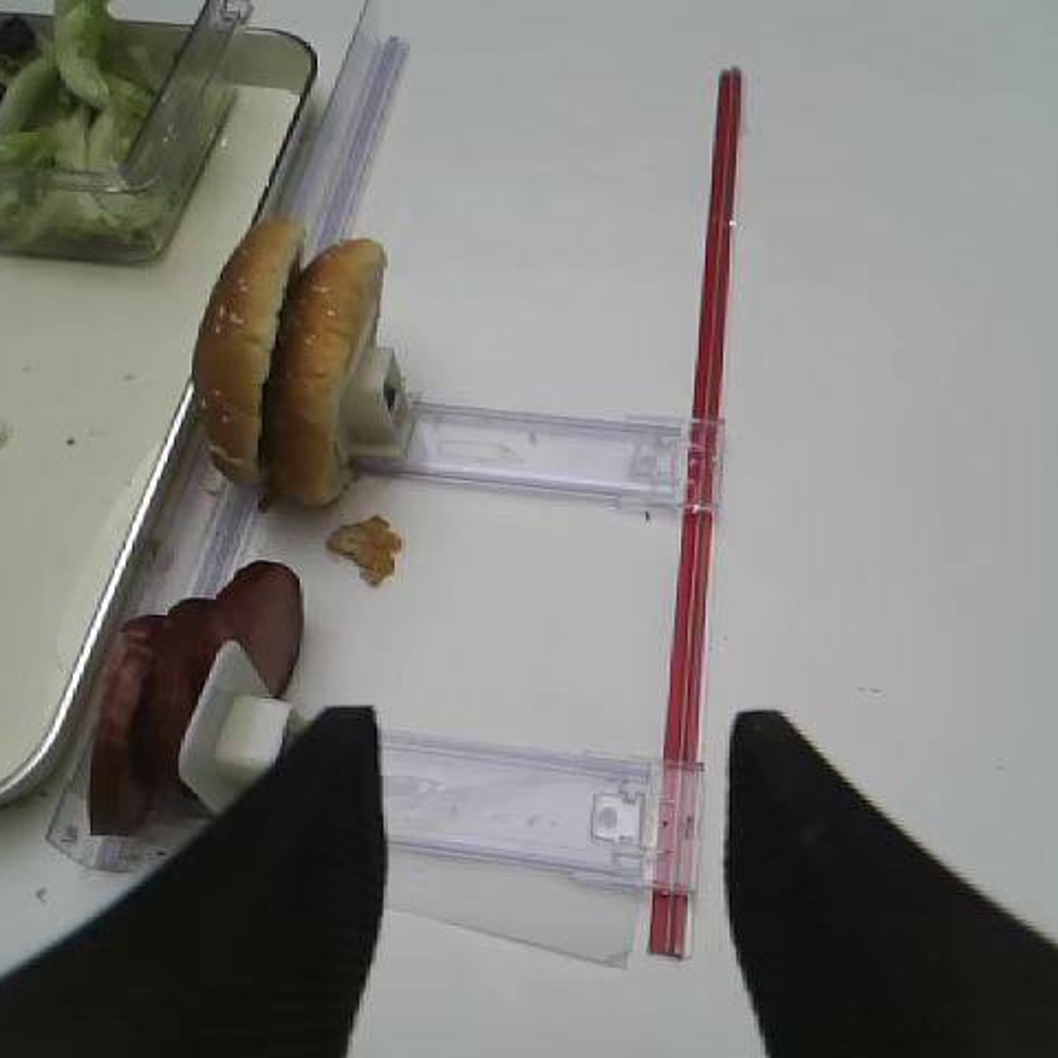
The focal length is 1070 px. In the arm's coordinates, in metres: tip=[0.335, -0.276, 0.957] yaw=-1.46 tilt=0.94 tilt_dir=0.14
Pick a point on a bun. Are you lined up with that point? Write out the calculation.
Bun: pixel (239, 325)
Where the gripper would land if it went straight down: (582, 1019)
Gap right in the image: about -0.096 m
Gap up in the image: about 0.171 m
Image right, in the arm's axes = (cos(yaw), sin(yaw)) = (cos(-1.46), sin(-1.46)) = (0.111, -0.994)
Image up, in the arm's axes = (-sin(yaw), cos(yaw)) = (0.994, 0.111)
Move = gap right * image right + gap up * image up = -0.096 * (0.111, -0.994) + 0.171 * (0.994, 0.111) = (0.159, 0.114) m
New position = tip + move = (0.335, -0.276) + (0.159, 0.114) = (0.494, -0.162) m
Distance to move = sqrt(0.159^2 + 0.114^2) = 0.196 m
Lined up (within 0.02 m)? 0.196 >= 0.02, so no
